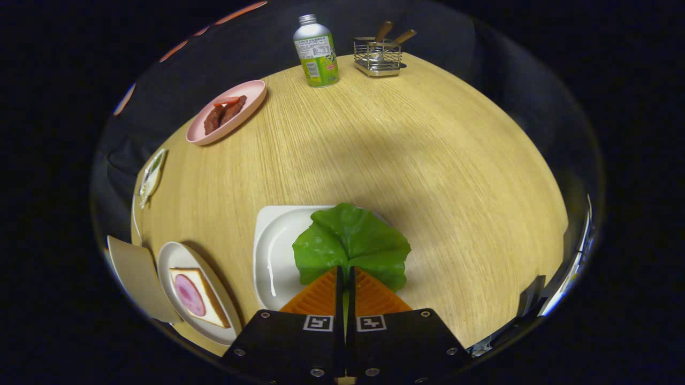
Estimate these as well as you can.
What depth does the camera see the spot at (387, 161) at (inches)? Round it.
8 in
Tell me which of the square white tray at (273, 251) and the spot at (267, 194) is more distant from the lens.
the spot at (267, 194)
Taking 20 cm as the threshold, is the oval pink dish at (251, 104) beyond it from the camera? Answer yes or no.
yes
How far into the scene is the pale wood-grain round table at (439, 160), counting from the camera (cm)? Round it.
19 cm
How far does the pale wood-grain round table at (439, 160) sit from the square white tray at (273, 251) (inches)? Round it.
9 in
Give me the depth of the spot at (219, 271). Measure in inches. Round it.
7 in
